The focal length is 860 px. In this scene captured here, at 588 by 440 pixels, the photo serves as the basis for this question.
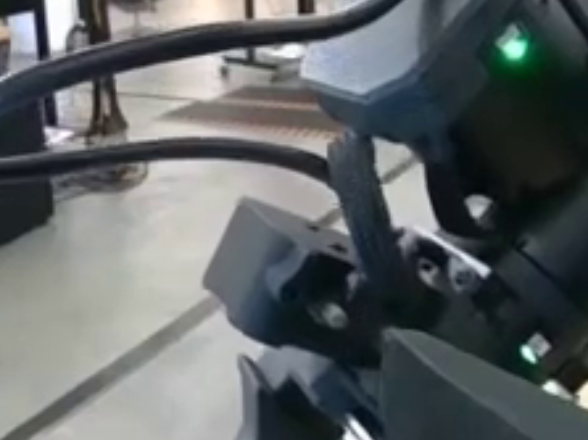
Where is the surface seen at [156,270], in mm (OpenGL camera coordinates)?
(-522, -189, -3191)

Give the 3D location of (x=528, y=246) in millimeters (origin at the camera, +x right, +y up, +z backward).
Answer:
(68, -8, -275)

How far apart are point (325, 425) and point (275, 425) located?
23 mm

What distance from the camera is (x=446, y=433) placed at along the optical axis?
0.309ft

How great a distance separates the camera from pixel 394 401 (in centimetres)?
10.7

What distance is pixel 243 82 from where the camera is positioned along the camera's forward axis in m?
5.886

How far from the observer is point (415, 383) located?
0.102 metres

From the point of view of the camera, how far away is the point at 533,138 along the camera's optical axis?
0.265 meters

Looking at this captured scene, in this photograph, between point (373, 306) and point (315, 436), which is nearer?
point (373, 306)

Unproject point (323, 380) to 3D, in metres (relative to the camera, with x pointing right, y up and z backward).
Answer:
(0.008, -0.053, -0.286)

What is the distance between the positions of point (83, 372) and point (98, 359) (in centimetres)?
8.3

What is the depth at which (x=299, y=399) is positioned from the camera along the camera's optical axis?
11.84 inches

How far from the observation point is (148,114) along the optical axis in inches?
204.33

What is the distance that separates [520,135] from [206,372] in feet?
7.557

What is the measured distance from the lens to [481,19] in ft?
0.764

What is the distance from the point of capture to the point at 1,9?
3547 mm

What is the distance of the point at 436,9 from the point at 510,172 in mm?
60

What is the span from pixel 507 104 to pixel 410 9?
39mm
